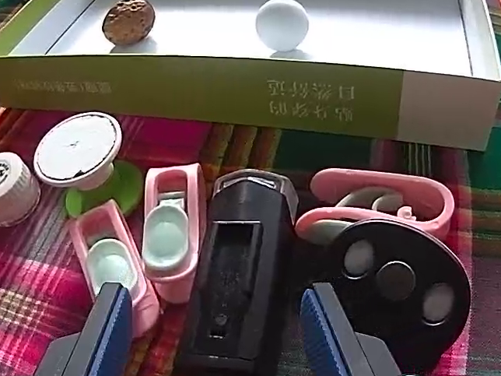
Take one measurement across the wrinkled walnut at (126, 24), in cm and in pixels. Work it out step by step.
True span ≈ 3.0 cm
Edges: (110, 41), (149, 2)
Span in pixels = √((149 - 110)² + (41 - 2)²) = 55 px
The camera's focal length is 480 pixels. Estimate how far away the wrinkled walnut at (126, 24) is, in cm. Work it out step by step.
Depth = focal length × true span / span in pixels = 480 × 3.0 / 55 = 26.2 cm
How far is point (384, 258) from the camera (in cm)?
12.6
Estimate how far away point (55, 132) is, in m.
0.172
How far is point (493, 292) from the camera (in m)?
0.130
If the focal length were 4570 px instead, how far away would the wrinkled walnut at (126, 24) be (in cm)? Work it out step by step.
Depth = focal length × true span / span in pixels = 4570 × 3.0 / 55 = 249.3 cm
